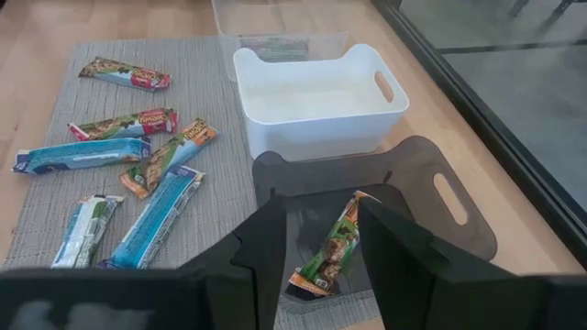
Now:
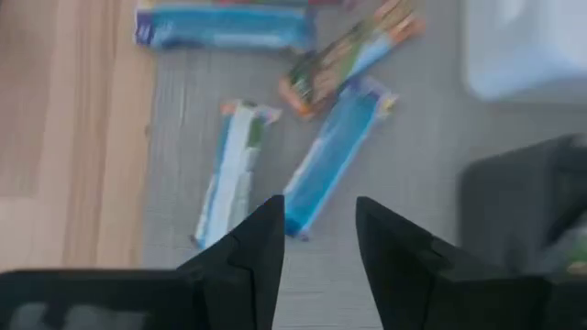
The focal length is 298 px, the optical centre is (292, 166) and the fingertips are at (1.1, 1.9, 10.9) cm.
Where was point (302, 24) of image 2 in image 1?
[138, 143]
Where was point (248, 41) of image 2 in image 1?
[98, 157]
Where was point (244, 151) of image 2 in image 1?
[90, 221]
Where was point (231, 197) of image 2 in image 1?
[76, 252]
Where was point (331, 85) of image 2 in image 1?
[158, 173]
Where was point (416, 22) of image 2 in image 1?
[209, 131]
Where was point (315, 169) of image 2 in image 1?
[144, 221]
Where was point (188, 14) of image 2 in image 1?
[56, 149]
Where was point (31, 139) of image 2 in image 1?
out of view
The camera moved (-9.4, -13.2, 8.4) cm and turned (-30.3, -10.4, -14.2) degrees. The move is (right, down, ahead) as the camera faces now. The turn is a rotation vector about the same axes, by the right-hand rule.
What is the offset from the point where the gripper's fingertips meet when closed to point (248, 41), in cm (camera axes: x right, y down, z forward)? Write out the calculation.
Same point in image 1: (98, 157)
Lens distortion: small
Corrected for the turn = (98, 157) rotated by (30.3, 10.4, 14.2) degrees = (166, -59)
Disparity in y = -59 - 41 = -100 px
Pixels from centre = -59 - 166 = -225 px
Depth = (focal length * move down - pixels from centre * move ahead) / disparity = (298 * (-13.2) - (-225) * 8.4) / (-100) = (-3933.6 - (-1890)) / (-100) = -2043.6 / (-100) = 20.4 cm
Right of the camera = (x - centre x) * depth / focal length = (248 - 292) * 20.4 / 298 = -3.0 cm
Down from the camera = (y - centre y) * depth / focal length = (41 - 166) * 20.4 / 298 = -8.6 cm
From the fingertips = (right, down, depth) - fingertips = (-3.0, -8.6, 20.4) - (1.1, 1.9, 10.9) = (-4.1, -10.5, 9.5) cm
If I closed now, would that point be between the fingertips? no
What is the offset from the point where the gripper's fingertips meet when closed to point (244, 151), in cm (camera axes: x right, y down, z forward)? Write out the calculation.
Same point in image 1: (90, 221)
Lens distortion: small
Corrected for the turn = (90, 221) rotated by (30.3, 10.4, 14.2) degrees = (161, 17)
Disparity in y = 17 - 151 = -134 px
Pixels from centre = 17 - 166 = -149 px
Depth = (focal length * move down - pixels from centre * move ahead) / disparity = (298 * (-13.2) - (-149) * 8.4) / (-134) = (-3933.6 - (-1251.6)) / (-134) = -2682 / (-134) = 20.0 cm
Right of the camera = (x - centre x) * depth / focal length = (244 - 292) * 20.0 / 298 = -3.2 cm
Down from the camera = (y - centre y) * depth / focal length = (151 - 166) * 20.0 / 298 = -1.0 cm
From the fingertips = (right, down, depth) - fingertips = (-3.2, -1.0, 20.0) - (1.1, 1.9, 10.9) = (-4.3, -2.9, 9.1) cm
If I closed now, would that point be between the fingertips? no
